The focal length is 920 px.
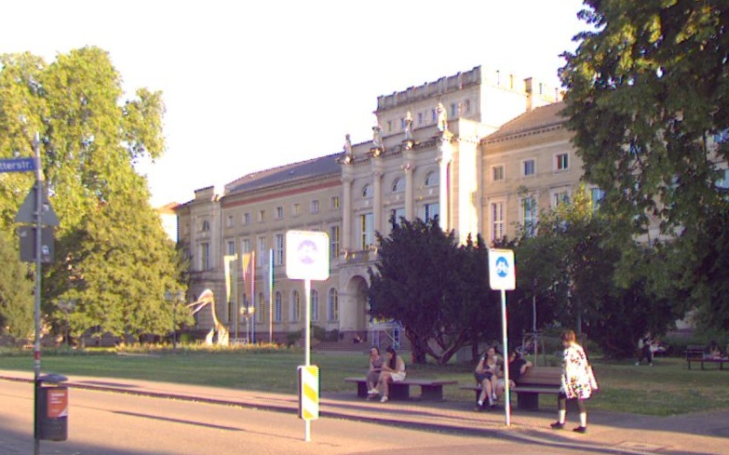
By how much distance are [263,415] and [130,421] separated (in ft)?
8.88

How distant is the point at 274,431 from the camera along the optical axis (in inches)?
558

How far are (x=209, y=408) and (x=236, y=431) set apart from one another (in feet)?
17.2

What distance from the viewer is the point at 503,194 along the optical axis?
79553 millimetres

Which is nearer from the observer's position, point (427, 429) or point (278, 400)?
point (427, 429)

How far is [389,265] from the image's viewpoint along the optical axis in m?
33.0

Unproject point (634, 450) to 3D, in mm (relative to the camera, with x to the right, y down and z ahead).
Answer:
(3936, 3157, 13462)

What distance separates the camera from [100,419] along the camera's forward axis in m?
16.4

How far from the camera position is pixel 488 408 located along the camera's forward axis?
18.7m

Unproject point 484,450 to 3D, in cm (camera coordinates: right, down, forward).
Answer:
(162, 292, 1238)

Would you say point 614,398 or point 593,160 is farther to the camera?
point 593,160

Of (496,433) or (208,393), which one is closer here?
(496,433)

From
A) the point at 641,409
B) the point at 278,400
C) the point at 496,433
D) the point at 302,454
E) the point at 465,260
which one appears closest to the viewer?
the point at 302,454

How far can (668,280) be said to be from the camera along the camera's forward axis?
26657mm

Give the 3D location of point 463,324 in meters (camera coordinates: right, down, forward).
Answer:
(3.35, 3.23, 31.77)

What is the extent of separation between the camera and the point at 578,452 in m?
12.7

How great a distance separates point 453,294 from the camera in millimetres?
30138

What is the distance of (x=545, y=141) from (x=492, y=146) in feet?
18.6

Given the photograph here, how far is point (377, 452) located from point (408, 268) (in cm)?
1948

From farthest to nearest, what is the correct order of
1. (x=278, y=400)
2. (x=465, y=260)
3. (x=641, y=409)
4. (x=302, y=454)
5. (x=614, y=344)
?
1. (x=614, y=344)
2. (x=465, y=260)
3. (x=278, y=400)
4. (x=641, y=409)
5. (x=302, y=454)

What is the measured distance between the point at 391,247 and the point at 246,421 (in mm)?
16236

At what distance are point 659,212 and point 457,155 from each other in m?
56.5

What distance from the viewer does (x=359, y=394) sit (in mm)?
22193
